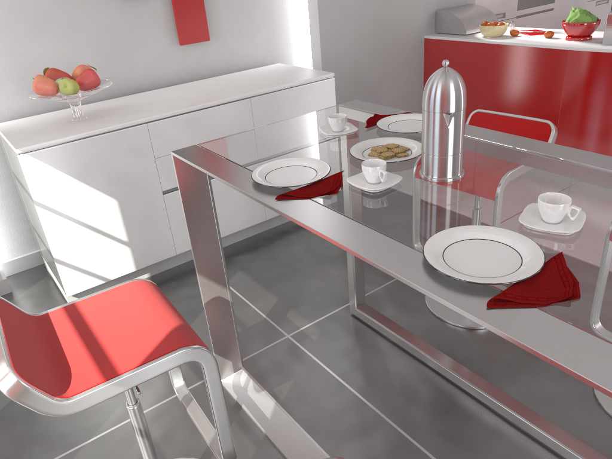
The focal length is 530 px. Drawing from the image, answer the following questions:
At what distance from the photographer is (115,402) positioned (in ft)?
7.00

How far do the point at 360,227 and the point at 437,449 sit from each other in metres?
1.06

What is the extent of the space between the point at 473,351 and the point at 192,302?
138 centimetres

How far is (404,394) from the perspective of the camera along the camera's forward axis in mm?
2042

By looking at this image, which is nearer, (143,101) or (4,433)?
(4,433)

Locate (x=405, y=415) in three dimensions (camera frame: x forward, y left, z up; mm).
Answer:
(1953, -367, -684)

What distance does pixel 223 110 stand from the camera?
2858 millimetres

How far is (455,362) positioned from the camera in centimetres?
215

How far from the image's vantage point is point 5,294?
2.94 meters

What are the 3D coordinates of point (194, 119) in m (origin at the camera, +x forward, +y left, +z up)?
(2.78, 0.58, 0.58)

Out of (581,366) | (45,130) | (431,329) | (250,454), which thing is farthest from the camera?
(45,130)

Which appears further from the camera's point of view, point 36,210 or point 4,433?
point 36,210

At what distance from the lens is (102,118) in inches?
106

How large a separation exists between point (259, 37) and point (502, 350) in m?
2.54

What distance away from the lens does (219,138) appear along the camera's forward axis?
1.80 meters

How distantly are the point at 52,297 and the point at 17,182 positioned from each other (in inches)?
25.2

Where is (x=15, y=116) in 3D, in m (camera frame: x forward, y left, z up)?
(2.89, 1.58, 0.61)

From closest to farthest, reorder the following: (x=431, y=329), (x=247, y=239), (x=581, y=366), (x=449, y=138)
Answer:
1. (x=581, y=366)
2. (x=449, y=138)
3. (x=431, y=329)
4. (x=247, y=239)

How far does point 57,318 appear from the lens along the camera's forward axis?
139 cm

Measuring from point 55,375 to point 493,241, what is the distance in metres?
0.99

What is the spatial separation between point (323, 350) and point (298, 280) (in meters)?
0.59

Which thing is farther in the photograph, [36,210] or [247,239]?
[247,239]

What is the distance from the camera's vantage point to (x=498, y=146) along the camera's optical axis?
1.52 meters
